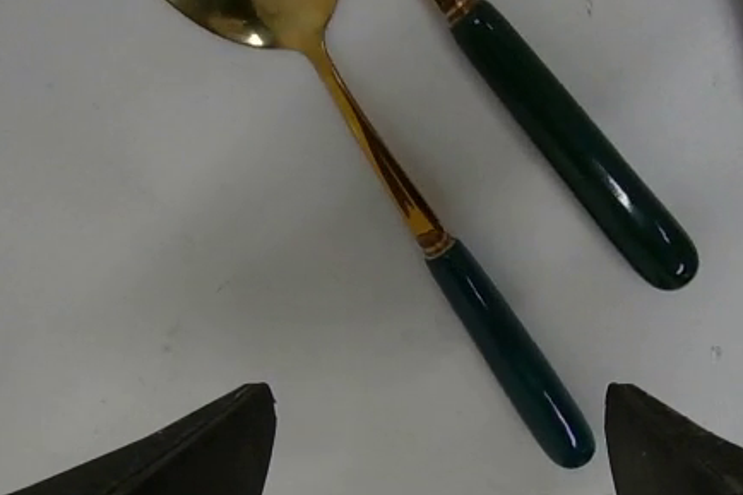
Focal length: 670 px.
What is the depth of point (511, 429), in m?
0.210
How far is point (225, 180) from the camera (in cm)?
16.7
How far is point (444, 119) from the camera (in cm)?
15.4
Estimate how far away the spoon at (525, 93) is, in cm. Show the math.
Physical size ≈ 1.2 cm
Endpoints: (508, 108), (552, 72)
Size in pixels = sqrt((552 - 508)^2 + (108 - 72)^2) = 57 px
Distance = focal length * physical size / size in pixels = 670 * 1.2 / 57 = 14.1 cm
